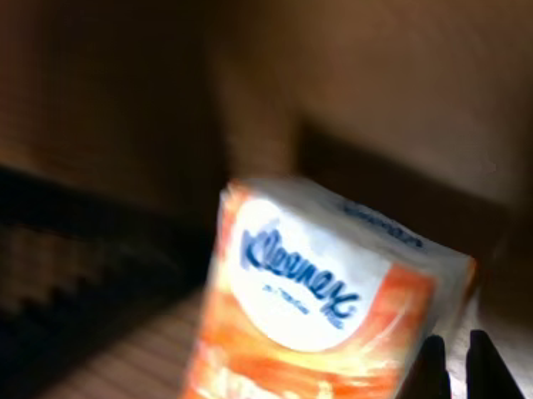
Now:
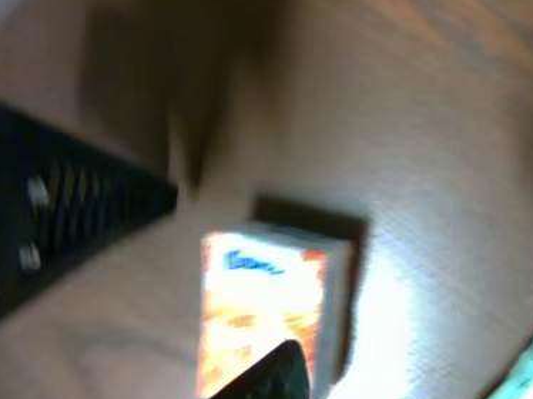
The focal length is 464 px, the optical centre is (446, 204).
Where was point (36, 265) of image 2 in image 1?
moved
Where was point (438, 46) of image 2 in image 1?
out of view
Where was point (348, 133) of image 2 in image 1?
[266, 15]
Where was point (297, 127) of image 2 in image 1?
[203, 45]
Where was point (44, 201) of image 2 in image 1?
moved
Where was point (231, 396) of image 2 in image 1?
on the gripper
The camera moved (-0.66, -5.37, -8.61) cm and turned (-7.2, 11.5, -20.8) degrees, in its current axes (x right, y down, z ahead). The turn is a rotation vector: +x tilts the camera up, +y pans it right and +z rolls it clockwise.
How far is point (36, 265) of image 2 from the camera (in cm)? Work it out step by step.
Match in image 1: it moved, so can't triangulate
Depth ≈ 14.9 cm
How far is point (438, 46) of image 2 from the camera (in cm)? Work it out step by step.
Match in image 1: out of view, so can't triangulate
Depth ≈ 18.2 cm
